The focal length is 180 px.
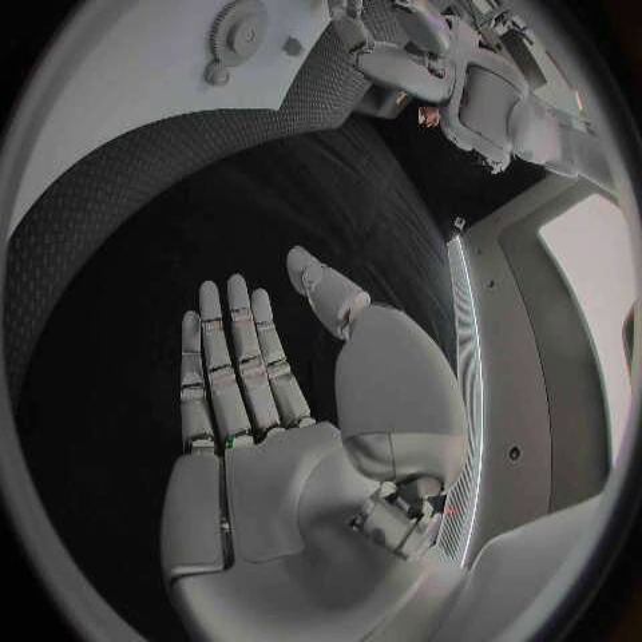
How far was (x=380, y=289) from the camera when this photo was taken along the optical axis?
2.912 ft

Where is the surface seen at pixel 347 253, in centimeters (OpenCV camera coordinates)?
(14.3, -24.5, 79.8)

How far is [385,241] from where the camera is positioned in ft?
3.512

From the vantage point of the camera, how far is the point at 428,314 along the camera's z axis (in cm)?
119.3

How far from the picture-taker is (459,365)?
1.529 metres

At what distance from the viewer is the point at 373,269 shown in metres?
0.898

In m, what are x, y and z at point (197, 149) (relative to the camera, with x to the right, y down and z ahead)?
(-0.149, -0.172, 0.157)

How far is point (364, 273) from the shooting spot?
2.754ft

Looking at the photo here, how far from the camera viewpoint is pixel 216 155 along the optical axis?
0.197 m

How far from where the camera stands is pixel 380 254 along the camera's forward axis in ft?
3.207

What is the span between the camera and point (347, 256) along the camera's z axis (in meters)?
0.794

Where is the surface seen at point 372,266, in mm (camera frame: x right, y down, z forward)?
(295, -222, 897)

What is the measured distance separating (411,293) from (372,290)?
1.456ft
